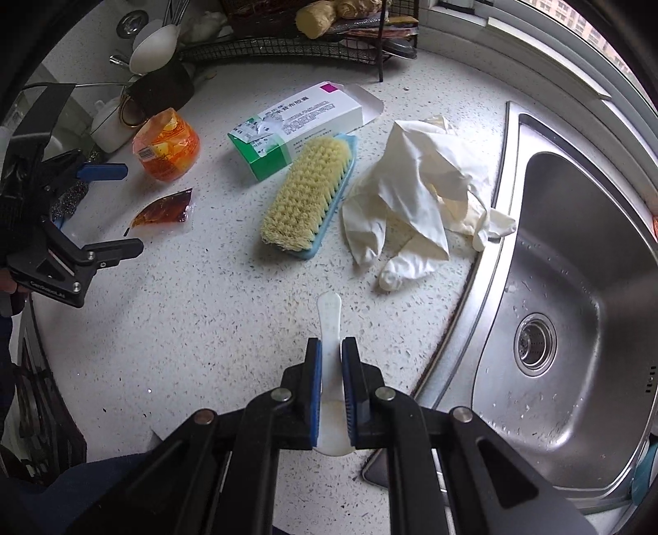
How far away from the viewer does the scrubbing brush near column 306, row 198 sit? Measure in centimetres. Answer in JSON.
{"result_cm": 15.3}
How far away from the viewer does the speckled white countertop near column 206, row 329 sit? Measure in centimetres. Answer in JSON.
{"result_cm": 15.3}
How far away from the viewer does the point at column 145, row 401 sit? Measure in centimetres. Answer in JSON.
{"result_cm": 14.2}
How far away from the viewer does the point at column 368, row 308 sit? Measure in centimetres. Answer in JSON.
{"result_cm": 14.6}
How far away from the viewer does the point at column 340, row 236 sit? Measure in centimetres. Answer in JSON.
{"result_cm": 15.9}
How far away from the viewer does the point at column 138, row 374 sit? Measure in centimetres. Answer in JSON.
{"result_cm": 14.9}
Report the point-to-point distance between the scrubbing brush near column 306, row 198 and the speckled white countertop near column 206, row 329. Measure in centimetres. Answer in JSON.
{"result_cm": 11.0}
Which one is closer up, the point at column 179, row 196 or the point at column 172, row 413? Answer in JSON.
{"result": "point at column 172, row 413"}
